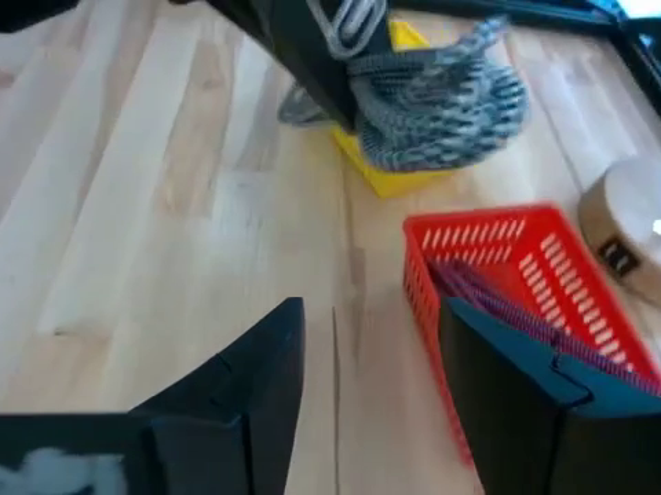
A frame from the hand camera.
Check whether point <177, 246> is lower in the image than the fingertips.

Nope.

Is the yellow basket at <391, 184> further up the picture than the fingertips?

Yep.

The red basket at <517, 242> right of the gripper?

Yep

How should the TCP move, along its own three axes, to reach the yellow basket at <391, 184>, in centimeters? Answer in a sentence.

The fingertips will meet the yellow basket at <391, 184> after a gripper-frame move of 2.9 centimeters right, 2.1 centimeters down and 23.8 centimeters forward.

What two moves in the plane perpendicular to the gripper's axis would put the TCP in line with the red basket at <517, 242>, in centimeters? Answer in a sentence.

To line the gripper up with the red basket at <517, 242> in its own frame, it should move 11.2 centimeters right and 5.2 centimeters down.

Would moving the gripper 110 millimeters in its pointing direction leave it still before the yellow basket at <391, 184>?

Yep

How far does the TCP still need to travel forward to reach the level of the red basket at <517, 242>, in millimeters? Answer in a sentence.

The gripper's remaining advance to be level with the red basket at <517, 242> is 195 millimeters.

